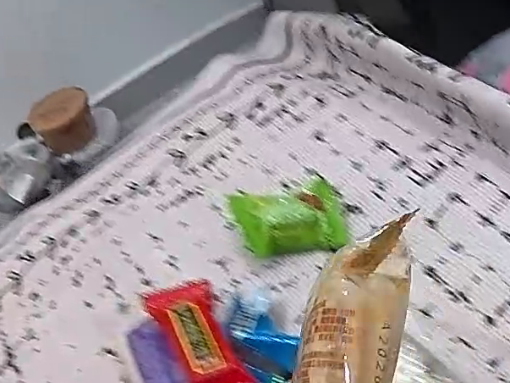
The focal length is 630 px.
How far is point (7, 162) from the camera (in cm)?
111.9
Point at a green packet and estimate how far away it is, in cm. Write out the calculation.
Location: (308, 219)
Endpoints: (240, 231), (342, 209)
Size in the image = √((342 − 240)² + (231 − 209)²) = 104 px
True size ≈ 5.6 cm
Distance = focal length × true size ÷ size in the image = 630 × 5.6 ÷ 104 = 33.9 cm
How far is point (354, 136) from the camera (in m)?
0.380
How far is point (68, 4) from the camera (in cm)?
117.2
